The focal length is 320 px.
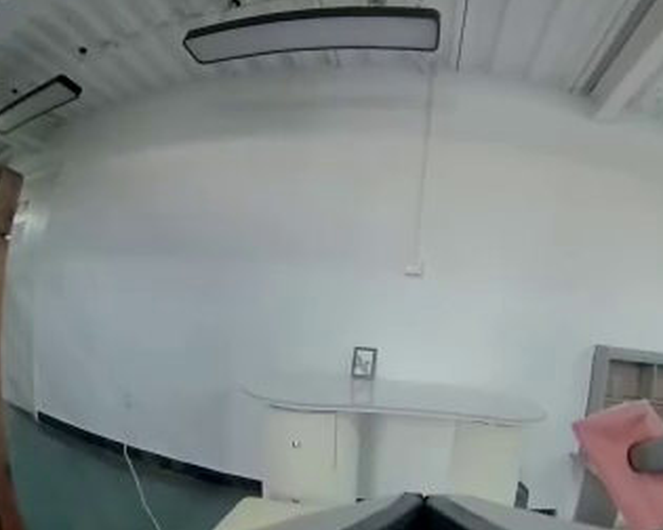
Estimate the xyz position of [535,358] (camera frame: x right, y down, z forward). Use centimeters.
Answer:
(100.2, 43.8, 130.2)

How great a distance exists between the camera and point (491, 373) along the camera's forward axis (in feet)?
4.419

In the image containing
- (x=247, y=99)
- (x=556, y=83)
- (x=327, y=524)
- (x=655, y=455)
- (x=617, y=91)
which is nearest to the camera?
(x=327, y=524)

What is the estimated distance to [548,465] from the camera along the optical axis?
113.9 centimetres

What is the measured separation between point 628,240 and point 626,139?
69.6cm

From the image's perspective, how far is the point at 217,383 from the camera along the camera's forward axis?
1729mm

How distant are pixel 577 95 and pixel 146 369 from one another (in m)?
3.175

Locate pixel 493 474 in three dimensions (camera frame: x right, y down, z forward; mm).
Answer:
(550, 737, 856)

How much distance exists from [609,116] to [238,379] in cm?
265.5

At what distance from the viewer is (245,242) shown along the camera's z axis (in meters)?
1.861

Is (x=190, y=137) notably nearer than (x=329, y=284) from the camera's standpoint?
No

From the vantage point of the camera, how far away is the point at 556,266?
1.384m

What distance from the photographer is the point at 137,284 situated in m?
2.029

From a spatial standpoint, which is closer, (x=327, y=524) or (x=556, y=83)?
(x=327, y=524)

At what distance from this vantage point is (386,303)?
1572mm

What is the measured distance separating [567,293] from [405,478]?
1298mm

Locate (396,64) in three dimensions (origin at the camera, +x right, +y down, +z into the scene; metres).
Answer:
(0.342, -1.280, 1.904)

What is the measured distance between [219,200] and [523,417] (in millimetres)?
1933

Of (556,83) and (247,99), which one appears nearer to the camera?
(556,83)

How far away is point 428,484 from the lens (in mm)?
1284

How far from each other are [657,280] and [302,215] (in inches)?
80.77

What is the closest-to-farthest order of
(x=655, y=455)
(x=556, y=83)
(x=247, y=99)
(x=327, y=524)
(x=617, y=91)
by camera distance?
1. (x=327, y=524)
2. (x=655, y=455)
3. (x=617, y=91)
4. (x=556, y=83)
5. (x=247, y=99)

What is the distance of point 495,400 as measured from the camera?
1076mm
